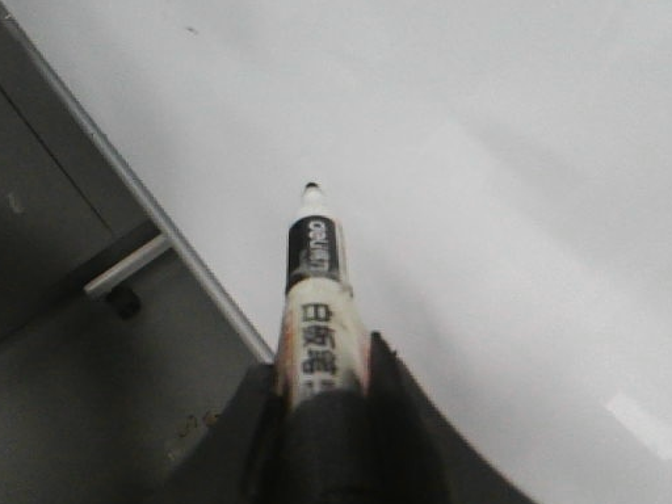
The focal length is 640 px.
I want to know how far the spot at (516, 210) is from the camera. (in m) roughly 0.277 m
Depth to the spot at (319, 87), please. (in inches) roughly 13.7 in
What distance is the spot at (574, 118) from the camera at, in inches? roughly 9.8 in
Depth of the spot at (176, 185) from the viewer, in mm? roughly 491 mm
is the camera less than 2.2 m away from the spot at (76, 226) yes
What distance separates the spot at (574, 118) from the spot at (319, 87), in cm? roughly 14.5 cm
